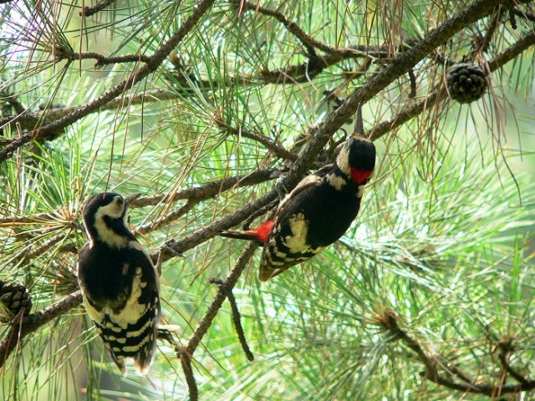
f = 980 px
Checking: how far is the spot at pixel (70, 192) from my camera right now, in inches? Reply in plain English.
Looking through the camera, the spot at pixel (70, 192) is about 39.3 inches away.
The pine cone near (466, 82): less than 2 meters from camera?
yep
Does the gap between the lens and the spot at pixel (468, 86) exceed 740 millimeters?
yep
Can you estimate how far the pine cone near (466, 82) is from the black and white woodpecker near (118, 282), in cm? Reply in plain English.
The black and white woodpecker near (118, 282) and the pine cone near (466, 82) sit about 44.9 centimeters from each other.
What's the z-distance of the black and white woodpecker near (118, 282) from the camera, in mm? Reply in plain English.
The z-distance from the camera to the black and white woodpecker near (118, 282) is 1122 millimeters.
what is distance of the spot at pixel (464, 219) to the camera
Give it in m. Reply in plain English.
The range from the camera to the spot at pixel (464, 219) is 1.158 meters.
